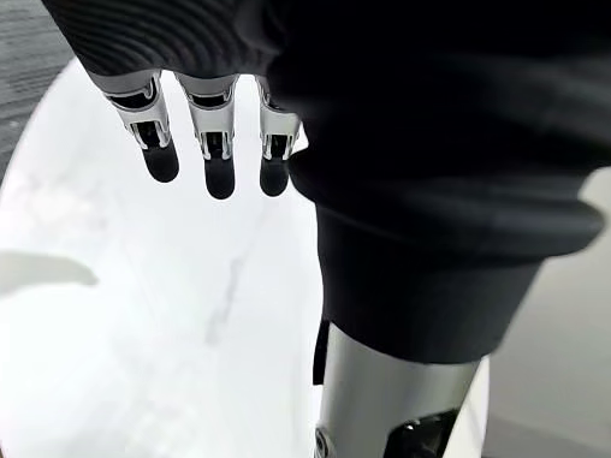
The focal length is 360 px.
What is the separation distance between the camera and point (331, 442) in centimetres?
8.3

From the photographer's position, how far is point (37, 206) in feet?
0.773

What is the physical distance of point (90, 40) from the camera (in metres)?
0.082

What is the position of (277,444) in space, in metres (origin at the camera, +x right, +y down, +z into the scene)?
(-0.027, 0.201, 0.333)

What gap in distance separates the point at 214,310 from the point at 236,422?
0.321 ft

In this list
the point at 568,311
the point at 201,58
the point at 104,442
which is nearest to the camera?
the point at 201,58

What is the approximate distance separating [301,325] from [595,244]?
24.11 inches

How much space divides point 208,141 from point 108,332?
0.169 metres

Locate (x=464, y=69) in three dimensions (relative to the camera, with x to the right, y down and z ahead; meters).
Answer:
(0.020, -0.020, 0.048)

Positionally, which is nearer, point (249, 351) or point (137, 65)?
point (137, 65)

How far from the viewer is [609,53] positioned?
0.047 m

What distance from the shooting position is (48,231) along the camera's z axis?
237 mm

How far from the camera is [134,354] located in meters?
0.258

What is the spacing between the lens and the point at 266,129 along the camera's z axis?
0.152 metres

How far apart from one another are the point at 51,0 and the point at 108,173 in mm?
223

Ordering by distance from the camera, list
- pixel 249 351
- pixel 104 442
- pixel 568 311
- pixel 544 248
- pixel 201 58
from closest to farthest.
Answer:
pixel 544 248 → pixel 201 58 → pixel 104 442 → pixel 249 351 → pixel 568 311

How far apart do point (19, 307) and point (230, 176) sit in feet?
0.524

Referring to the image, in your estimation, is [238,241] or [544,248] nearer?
[544,248]

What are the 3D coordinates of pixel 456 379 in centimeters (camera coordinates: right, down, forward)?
(2.8, 2.8, 6.8)

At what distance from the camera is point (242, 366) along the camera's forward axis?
1.070 feet

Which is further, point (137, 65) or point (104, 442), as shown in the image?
point (104, 442)

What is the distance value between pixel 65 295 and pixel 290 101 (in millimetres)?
242

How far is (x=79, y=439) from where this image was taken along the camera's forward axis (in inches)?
8.76
